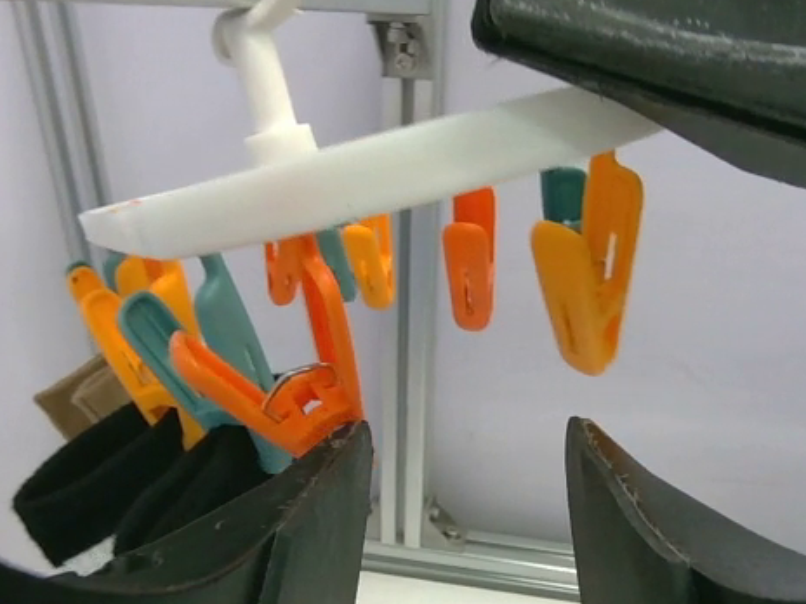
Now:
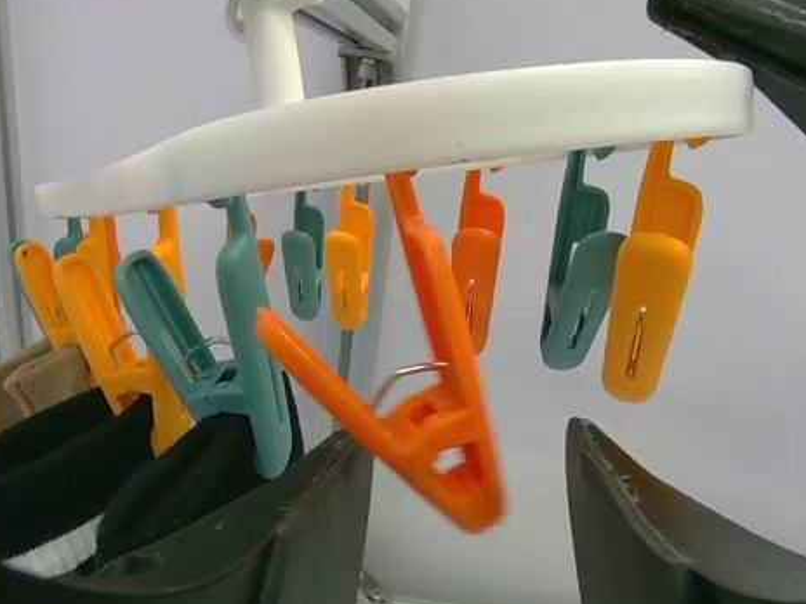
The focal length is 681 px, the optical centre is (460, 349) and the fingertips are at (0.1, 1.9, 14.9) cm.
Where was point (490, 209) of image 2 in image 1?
[479, 200]
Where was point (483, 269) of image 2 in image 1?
[473, 258]
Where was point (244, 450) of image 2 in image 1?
[246, 456]
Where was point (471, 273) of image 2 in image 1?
[463, 263]
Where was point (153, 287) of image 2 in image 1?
[155, 320]
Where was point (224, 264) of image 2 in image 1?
[200, 304]
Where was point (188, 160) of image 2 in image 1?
[149, 225]
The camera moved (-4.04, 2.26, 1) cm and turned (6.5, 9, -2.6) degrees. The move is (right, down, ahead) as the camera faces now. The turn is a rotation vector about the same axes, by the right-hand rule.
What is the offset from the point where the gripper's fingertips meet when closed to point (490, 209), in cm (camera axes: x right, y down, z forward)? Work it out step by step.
Same point in image 1: (479, 200)
Lens distortion: small
With the camera's turn undone = (479, 200) rotated by (-6.5, -9, 2.6) degrees = (377, 277)
Shift in x = 377 - 490 = -113 px
Pixels from centre = 377 - 460 = -83 px
Depth = (focal length * move right - pixels from centre * move ahead) / shift = (681 * (-4.04) - (-83) * 1) / (-113) = (-2751.24 - (-83)) / (-113) = -2668.24 / (-113) = 23.6 cm
Right of the camera = (x - centre x) * depth / focal length = (490 - 460) * 23.6 / 681 = 1.0 cm
Down from the camera = (y - centre y) * depth / focal length = (209 - 349) * 23.6 / 681 = -4.9 cm
Offset = (right, down, depth) - fingertips = (1.0, -4.9, 23.6) - (0.1, 1.9, 14.9) = (0.9, -6.8, 8.7) cm
Between the fingers? no
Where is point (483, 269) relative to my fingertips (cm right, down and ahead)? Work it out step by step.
Same point in image 1: (473, 258)
Lens distortion: small
With the camera's turn undone = (473, 258) rotated by (-6.5, -9, 2.6) degrees = (368, 334)
Shift in x = 368 - 483 = -115 px
Pixels from centre = 368 - 460 = -92 px
Depth = (focal length * move right - pixels from centre * move ahead) / shift = (681 * (-4.04) - (-92) * 1) / (-115) = (-2751.24 - (-92)) / (-115) = -2659.24 / (-115) = 23.1 cm
Right of the camera = (x - centre x) * depth / focal length = (483 - 460) * 23.1 / 681 = 0.8 cm
Down from the camera = (y - centre y) * depth / focal length = (269 - 349) * 23.1 / 681 = -2.7 cm
Offset = (right, down, depth) - fingertips = (0.8, -2.7, 23.1) - (0.1, 1.9, 14.9) = (0.7, -4.6, 8.2) cm
Between the fingers? no
